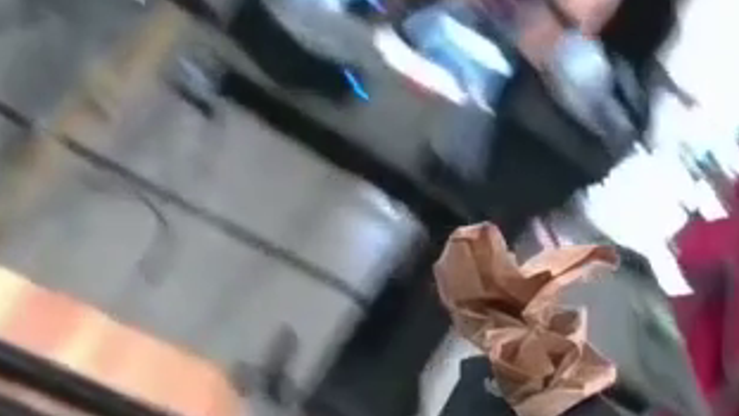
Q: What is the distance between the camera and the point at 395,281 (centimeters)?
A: 56.9 cm
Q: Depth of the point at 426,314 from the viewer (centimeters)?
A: 55.3 cm
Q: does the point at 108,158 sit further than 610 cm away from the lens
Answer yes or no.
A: No
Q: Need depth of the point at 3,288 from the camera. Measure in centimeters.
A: 69.8 cm
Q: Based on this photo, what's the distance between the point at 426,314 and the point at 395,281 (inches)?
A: 1.4 in
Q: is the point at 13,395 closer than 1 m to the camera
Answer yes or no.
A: Yes
